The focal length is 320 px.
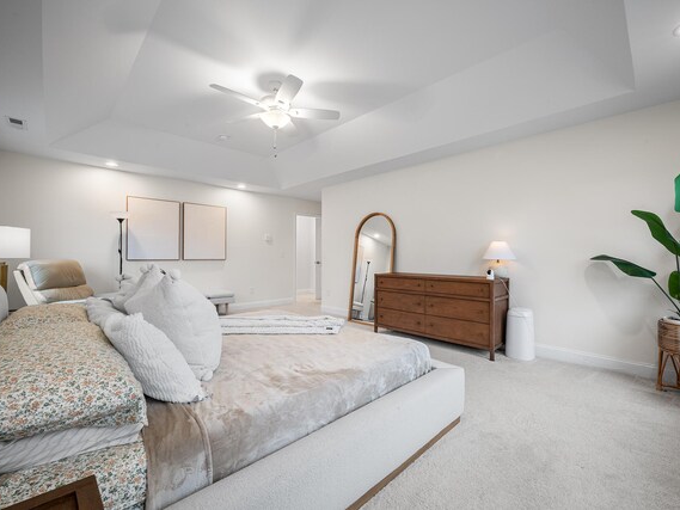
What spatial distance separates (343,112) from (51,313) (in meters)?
3.36

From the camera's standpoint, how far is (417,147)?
392cm

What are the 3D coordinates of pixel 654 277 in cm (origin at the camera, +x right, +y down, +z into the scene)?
(276, 20, 277)

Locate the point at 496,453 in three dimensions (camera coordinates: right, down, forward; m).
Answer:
(0.88, 1.11, 1.78)

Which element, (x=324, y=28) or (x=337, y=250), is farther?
(x=337, y=250)

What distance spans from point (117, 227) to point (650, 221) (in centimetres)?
629

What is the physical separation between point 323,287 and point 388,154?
2.82 meters

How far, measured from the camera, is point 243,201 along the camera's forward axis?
6.32 metres

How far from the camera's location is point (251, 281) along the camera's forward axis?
254 inches

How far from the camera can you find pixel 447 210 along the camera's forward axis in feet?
13.9

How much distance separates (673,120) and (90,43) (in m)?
4.72

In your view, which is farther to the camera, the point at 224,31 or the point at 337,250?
the point at 337,250

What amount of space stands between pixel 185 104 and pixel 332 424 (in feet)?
12.2

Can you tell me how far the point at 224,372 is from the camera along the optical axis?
5.11 feet

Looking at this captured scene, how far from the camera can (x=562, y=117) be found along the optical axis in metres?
3.01

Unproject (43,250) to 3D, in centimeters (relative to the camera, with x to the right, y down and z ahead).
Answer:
(-394, -6, 435)

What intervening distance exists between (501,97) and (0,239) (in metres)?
4.09

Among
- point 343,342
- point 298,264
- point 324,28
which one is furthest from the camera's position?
point 298,264

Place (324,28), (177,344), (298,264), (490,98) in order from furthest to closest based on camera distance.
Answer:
(298,264), (490,98), (324,28), (177,344)

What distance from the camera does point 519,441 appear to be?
1.89 metres

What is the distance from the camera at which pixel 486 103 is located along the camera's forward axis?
317 cm

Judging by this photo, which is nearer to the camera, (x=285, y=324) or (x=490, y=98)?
(x=285, y=324)

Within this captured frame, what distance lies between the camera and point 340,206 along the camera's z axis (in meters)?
5.74
